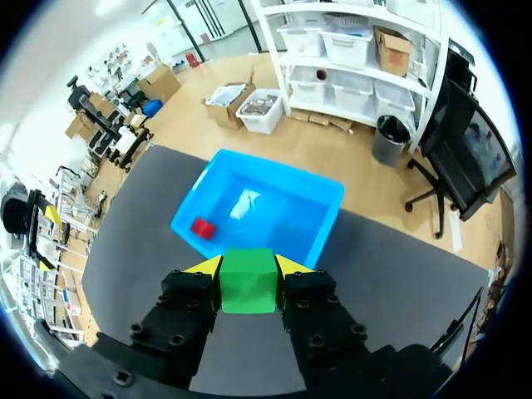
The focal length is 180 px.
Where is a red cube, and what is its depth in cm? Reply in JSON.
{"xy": [201, 227], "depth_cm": 29.2}
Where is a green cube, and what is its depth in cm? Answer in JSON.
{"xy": [248, 287], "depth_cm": 9.3}
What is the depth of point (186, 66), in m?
3.110
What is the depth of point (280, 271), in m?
0.097
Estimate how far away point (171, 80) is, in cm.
239.8
